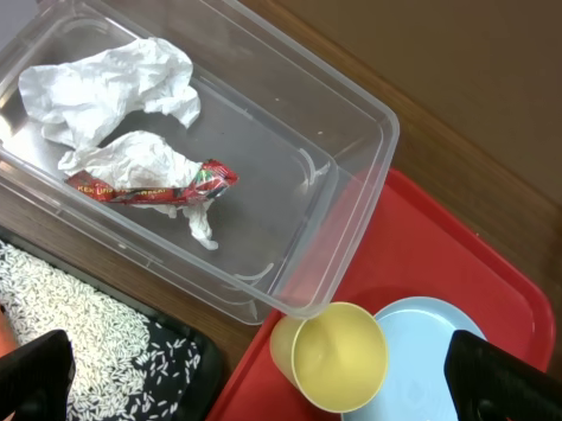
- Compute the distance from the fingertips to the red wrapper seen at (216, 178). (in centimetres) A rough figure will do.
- 22 cm from the fingertips.
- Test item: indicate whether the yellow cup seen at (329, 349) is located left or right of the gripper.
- Hmm, right.
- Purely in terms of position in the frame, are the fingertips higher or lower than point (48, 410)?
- The fingertips are higher in the frame.
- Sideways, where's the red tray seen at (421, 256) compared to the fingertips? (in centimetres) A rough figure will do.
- That's 17 cm right.
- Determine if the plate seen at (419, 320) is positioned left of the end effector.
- No
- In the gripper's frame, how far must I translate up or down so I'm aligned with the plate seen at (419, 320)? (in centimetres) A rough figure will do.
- It's 20 cm down.
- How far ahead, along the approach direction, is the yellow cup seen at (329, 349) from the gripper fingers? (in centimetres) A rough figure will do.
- Close to 17 cm.
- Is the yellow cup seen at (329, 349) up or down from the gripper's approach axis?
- Shift down.
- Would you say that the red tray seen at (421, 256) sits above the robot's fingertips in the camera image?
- Yes.
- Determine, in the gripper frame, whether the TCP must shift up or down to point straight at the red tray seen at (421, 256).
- Shift down.
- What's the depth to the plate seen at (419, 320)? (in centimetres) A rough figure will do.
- Looks like 39 cm.
